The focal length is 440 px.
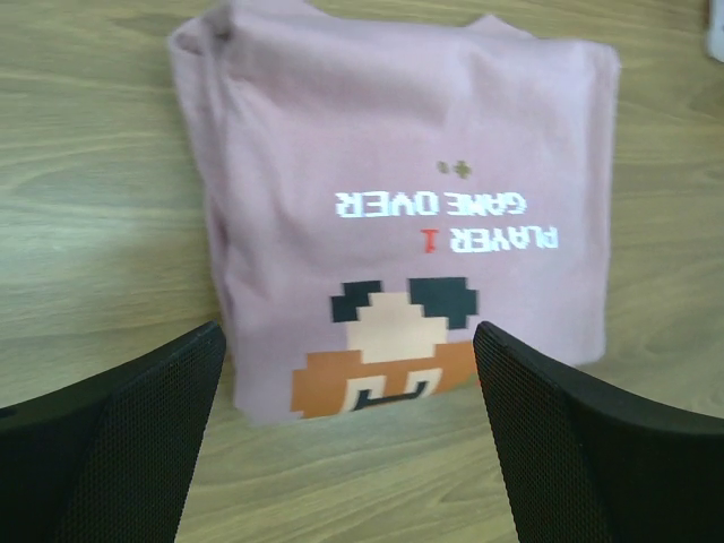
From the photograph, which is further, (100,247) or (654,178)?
(654,178)

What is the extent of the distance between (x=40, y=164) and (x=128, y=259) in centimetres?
5.4

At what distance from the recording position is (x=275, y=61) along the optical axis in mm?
201

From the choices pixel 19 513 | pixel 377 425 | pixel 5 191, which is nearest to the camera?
pixel 19 513

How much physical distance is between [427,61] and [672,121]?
260mm

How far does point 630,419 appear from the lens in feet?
0.224

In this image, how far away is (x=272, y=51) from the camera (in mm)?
199

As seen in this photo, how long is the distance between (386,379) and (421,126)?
0.139m

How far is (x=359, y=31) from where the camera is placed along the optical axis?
0.219m

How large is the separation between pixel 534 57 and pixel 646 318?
23.8 cm

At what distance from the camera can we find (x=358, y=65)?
0.219m

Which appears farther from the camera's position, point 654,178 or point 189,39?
point 654,178

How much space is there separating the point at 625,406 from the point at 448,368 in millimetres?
164

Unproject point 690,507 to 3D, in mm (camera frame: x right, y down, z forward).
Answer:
(40, 29, 55)

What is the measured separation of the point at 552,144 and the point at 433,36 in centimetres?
10.0

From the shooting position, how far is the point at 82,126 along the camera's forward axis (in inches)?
7.81

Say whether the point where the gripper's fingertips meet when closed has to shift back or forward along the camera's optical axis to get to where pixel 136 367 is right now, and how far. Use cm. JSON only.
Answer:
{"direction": "back", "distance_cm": 4.5}

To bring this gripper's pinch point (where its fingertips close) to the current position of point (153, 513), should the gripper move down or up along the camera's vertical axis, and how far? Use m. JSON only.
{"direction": "down", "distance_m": 0.036}

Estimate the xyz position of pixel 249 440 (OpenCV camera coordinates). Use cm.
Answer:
(-6.2, 8.8, 23.8)

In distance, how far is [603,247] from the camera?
301mm

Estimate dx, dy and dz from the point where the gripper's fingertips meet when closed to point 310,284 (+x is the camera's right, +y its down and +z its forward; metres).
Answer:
(-0.020, -0.015, 0.065)

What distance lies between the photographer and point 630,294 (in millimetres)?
359

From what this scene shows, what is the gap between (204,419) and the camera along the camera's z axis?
132 millimetres

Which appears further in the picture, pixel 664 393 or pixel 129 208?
pixel 664 393

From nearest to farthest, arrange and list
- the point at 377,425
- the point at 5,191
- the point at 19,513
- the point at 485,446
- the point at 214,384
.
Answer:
the point at 19,513
the point at 214,384
the point at 5,191
the point at 377,425
the point at 485,446

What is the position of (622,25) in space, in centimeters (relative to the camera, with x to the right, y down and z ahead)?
(19.9, -19.4, 33.8)

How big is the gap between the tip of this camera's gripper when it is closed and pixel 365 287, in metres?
0.076
